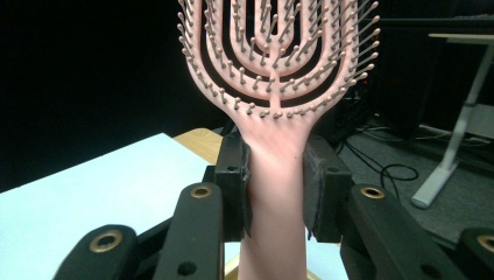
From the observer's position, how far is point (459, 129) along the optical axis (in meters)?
1.228

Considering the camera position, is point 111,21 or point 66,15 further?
point 111,21

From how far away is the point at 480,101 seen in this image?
1169mm

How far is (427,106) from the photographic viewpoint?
5.163ft

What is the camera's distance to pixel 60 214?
1.111ft

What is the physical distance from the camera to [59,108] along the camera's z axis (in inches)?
23.11

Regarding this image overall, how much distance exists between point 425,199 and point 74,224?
1349 mm

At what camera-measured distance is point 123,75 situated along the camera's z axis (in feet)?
2.162

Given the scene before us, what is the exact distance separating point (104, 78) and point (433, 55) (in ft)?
4.876

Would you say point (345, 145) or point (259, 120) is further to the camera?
point (345, 145)

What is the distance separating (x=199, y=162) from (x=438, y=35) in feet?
2.841

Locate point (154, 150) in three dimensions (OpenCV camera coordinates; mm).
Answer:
(-174, 19, 478)

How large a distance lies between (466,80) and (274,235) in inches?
70.21

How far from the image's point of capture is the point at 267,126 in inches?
3.32

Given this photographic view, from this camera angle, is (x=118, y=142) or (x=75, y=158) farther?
(x=118, y=142)

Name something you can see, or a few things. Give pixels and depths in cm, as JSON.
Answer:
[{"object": "pink hairbrush", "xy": [274, 87], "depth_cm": 8.5}]

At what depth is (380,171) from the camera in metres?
1.424

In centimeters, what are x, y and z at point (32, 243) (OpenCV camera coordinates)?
(-25.5, 12.3, 29.9)
